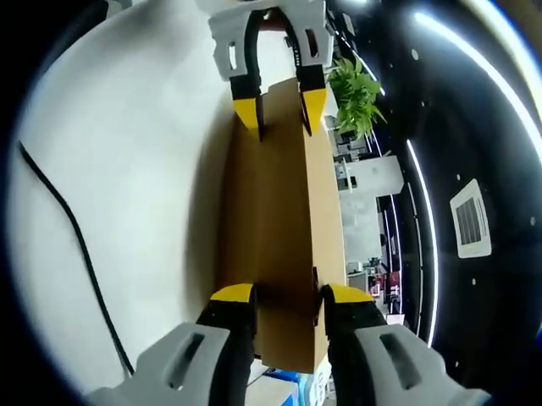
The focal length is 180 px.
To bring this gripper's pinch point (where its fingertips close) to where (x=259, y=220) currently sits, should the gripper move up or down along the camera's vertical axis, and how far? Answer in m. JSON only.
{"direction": "up", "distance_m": 0.044}

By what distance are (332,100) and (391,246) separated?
456.8 cm

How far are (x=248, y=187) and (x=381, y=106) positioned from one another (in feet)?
17.267

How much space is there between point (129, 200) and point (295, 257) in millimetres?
123

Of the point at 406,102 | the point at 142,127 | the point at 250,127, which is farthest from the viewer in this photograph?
the point at 406,102

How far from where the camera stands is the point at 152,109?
0.107 meters

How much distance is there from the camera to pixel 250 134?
0.175 meters

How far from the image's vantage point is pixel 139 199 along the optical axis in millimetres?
97

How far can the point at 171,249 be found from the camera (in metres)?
0.117

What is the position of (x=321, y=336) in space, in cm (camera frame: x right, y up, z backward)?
(2.6, -9.0, -9.7)

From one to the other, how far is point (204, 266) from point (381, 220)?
494.3 centimetres

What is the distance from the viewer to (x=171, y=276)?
0.110 m

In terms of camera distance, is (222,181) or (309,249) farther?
(222,181)

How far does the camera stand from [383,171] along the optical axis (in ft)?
12.863

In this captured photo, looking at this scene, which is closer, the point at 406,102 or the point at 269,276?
the point at 269,276

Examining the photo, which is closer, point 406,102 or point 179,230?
point 179,230

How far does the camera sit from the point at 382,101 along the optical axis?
141.30 inches

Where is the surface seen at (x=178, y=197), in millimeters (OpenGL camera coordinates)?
(-88, 7, -131)

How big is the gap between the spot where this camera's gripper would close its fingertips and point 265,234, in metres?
0.042

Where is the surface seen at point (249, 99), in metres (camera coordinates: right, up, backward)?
(-0.030, 0.096, -0.138)

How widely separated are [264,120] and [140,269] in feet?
0.592

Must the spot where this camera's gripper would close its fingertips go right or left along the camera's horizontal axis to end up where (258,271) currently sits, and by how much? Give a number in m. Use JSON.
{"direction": "left", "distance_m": 0.029}

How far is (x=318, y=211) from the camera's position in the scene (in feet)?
0.440

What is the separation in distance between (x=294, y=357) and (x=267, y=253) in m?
0.079

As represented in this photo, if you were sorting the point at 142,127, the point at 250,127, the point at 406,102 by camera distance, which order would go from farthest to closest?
1. the point at 406,102
2. the point at 250,127
3. the point at 142,127

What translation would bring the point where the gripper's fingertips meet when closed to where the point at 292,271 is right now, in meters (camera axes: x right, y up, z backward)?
(-0.005, 0.013, 0.018)

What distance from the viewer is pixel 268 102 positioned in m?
0.190
